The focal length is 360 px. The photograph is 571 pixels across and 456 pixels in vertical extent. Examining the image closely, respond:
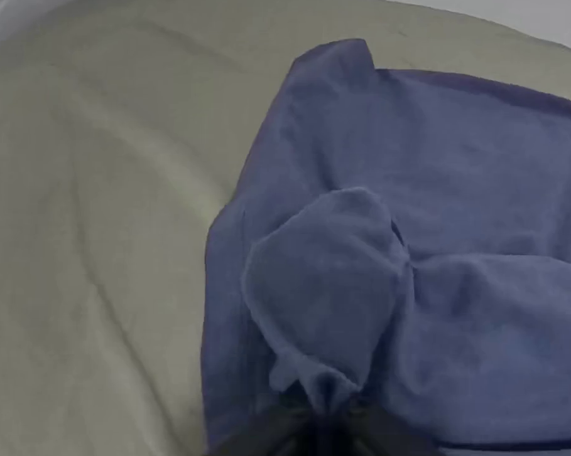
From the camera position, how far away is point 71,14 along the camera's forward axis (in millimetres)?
597

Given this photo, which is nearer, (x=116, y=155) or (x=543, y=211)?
(x=543, y=211)

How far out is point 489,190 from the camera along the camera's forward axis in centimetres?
19.8

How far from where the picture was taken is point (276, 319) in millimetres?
124

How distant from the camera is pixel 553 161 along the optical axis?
217mm

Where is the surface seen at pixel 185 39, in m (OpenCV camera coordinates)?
(-0.128, -0.231, 0.393)

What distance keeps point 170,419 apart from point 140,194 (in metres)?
0.128

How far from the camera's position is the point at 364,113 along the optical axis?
0.807ft

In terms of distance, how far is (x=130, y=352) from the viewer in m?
0.136

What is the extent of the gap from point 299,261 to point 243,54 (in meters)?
0.294

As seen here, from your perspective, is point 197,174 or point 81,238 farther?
point 197,174

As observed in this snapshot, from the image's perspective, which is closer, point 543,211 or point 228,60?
point 543,211

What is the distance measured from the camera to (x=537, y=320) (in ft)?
0.425

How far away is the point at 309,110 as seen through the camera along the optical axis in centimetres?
22.9

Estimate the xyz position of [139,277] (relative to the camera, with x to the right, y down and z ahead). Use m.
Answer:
(-0.070, 0.023, 0.161)

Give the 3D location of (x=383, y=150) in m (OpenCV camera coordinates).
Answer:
(0.063, -0.051, 0.222)

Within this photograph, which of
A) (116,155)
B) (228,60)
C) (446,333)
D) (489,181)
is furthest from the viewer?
(228,60)

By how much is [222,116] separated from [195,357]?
0.595 feet

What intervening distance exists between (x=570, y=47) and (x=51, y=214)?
1131 mm

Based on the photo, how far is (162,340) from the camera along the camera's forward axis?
0.458ft

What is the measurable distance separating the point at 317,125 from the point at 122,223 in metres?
0.133

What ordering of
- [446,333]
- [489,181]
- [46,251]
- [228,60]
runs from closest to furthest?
[446,333], [46,251], [489,181], [228,60]

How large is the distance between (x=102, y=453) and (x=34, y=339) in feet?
0.213
